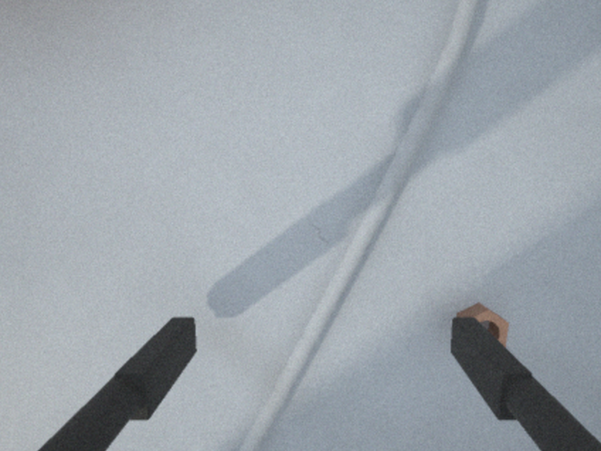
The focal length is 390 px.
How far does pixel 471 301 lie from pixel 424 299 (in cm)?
1.8

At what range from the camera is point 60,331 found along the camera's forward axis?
0.148 metres

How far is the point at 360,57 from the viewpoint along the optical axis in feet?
0.431

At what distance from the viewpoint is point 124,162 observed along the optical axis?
0.138 meters

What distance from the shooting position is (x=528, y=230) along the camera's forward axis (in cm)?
13.8

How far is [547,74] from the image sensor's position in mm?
130

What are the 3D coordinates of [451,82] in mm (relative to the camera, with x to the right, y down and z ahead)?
(52, -49, 132)

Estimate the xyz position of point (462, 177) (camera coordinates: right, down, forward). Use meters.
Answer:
(0.058, -0.017, 0.136)

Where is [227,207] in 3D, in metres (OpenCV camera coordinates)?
(-0.025, -0.006, 0.140)

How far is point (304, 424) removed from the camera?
15.0 cm

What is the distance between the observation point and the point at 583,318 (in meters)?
0.142

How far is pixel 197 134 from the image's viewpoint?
0.448 ft

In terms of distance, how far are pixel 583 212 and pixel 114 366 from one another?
0.183m

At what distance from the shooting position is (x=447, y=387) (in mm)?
147
